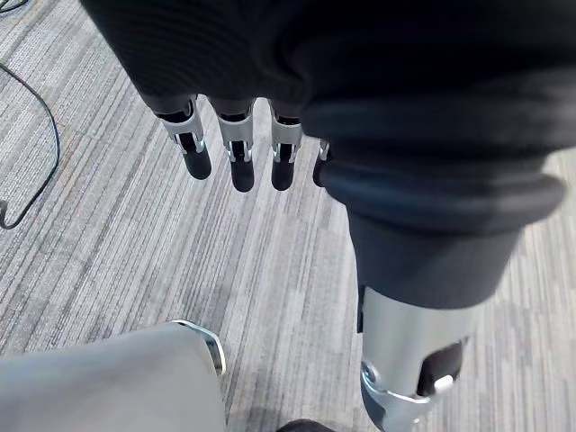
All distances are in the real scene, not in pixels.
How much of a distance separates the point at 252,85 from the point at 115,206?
497 mm

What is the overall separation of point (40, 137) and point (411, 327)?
61.4 centimetres

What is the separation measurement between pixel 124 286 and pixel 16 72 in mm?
416

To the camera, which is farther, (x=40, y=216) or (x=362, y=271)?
(x=40, y=216)

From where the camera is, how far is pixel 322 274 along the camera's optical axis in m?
0.57

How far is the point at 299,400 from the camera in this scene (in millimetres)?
488

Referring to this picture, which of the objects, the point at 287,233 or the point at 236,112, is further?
the point at 287,233

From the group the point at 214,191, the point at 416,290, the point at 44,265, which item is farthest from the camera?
the point at 214,191

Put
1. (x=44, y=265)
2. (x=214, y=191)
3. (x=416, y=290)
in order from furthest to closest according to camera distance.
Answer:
(x=214, y=191)
(x=44, y=265)
(x=416, y=290)

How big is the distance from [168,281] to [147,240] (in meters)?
0.08

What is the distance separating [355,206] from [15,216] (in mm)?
557

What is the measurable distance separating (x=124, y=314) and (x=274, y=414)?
0.30 m

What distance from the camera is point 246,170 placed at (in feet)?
0.57

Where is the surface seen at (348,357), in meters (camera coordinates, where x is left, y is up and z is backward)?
(-0.106, -0.266, -0.545)

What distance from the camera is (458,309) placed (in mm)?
62

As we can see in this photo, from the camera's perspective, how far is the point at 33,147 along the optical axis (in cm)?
44.1

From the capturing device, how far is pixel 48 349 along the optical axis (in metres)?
0.38

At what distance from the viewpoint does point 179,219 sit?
0.50 m

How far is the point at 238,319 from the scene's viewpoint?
0.49 metres

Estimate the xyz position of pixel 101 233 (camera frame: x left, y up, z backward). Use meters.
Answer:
(0.317, -0.015, -0.445)

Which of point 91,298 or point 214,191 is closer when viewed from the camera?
point 91,298

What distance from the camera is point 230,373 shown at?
0.45 meters

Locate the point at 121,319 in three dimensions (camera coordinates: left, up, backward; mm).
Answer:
(270, -147, -424)
